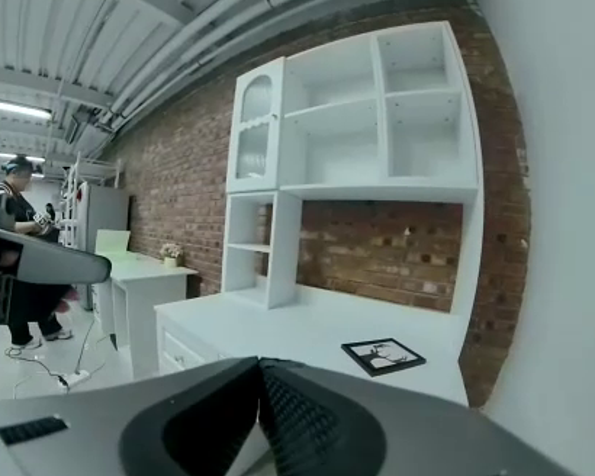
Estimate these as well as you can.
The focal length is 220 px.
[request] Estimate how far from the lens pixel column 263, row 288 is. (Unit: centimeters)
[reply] approx. 117.9 centimeters
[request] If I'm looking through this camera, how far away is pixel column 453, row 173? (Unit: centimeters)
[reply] approx. 77.6 centimeters
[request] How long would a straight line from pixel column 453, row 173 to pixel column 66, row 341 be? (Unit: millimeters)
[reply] approx. 2855 millimeters
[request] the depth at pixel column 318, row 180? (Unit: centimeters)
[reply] approx. 105.9 centimeters
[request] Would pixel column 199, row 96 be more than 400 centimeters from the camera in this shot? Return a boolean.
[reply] false
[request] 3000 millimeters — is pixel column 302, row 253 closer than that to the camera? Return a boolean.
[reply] true
